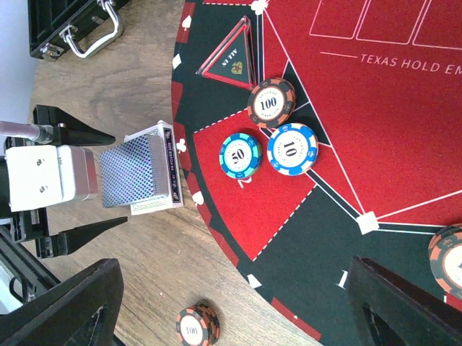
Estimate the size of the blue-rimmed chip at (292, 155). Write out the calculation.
Real span: about 4.0 cm
Endpoints: (292, 123), (292, 175)
Span in the image = 175 - 123 = 52 px
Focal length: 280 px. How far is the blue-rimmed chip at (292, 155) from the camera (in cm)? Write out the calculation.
Depth = focal length * real span / span in the image = 280 * 4.0 / 52 = 21.5 cm
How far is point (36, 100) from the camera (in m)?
0.501
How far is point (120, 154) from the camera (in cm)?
29.5
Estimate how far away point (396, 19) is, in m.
0.191
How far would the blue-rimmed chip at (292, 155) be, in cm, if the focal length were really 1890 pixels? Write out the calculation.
Depth = focal length * real span / span in the image = 1890 * 4.0 / 52 = 145.4 cm
